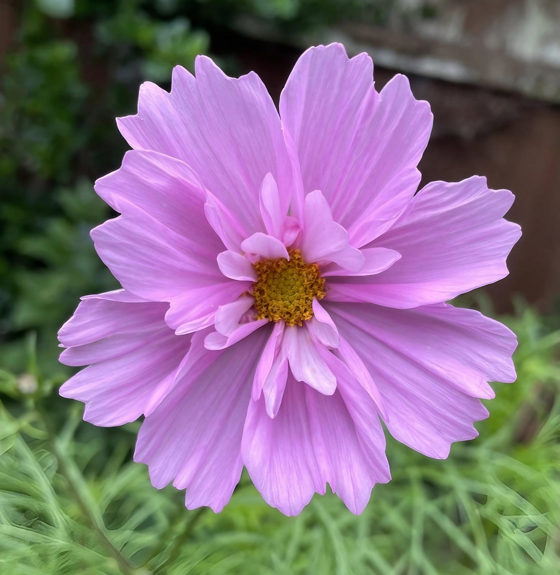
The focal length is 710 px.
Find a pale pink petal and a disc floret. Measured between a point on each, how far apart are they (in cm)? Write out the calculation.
Pale pink petal: at (355, 138), depth: about 11.6 cm
Disc floret: at (287, 288), depth: about 12.8 cm
Difference across the image: about 2.7 cm
Depth difference = 12.8 - 11.6 = 1.2 cm
Straight-line distance = sqrt(difference across the image^2 + depth difference^2) = sqrt(2.7^2 + 1.2^2) = 3.0 cm
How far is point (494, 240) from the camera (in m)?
0.114
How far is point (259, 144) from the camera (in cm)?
11.6
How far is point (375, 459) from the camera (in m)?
0.116
